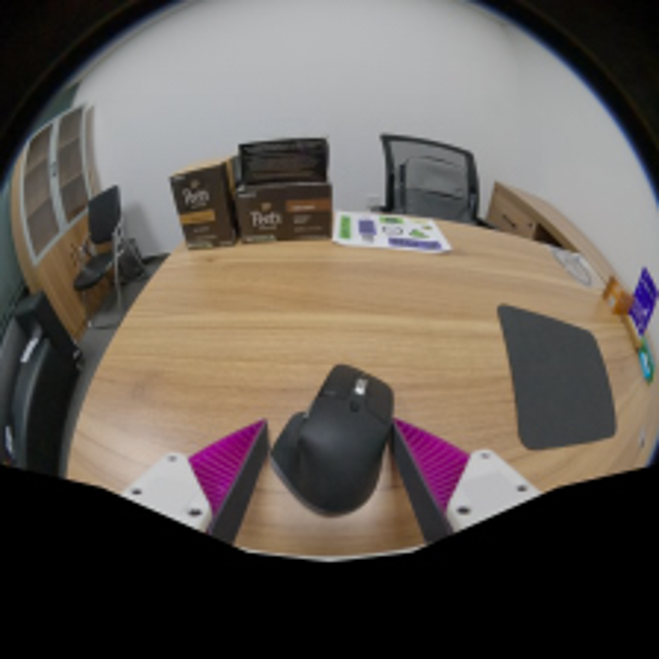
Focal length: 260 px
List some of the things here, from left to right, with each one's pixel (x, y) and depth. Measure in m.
brown coffee box: [204, 192], 0.317 m
brown coffee box: [278, 210], 0.358 m
white printed paper sheet: [351, 228], 0.433 m
black mesh office chair: [425, 177], 0.736 m

